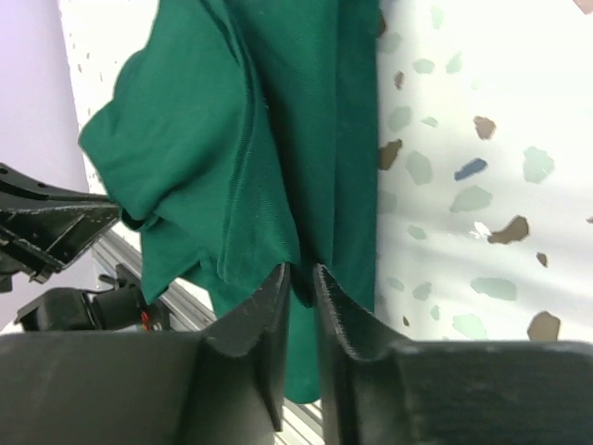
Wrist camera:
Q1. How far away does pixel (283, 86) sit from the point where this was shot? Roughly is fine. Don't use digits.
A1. One hundred fifty-one millimetres.

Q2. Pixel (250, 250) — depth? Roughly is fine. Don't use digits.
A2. One hundred fifty-four millimetres.

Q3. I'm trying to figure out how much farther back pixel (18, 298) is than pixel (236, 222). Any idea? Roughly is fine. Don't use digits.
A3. Five hundred seventy-four millimetres.

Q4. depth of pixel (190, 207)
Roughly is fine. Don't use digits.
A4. Two hundred twenty-one millimetres.

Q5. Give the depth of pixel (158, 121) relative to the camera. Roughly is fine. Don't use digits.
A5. Two hundred twenty-one millimetres.

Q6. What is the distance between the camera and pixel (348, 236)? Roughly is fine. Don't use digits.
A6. One hundred eighty-five millimetres.

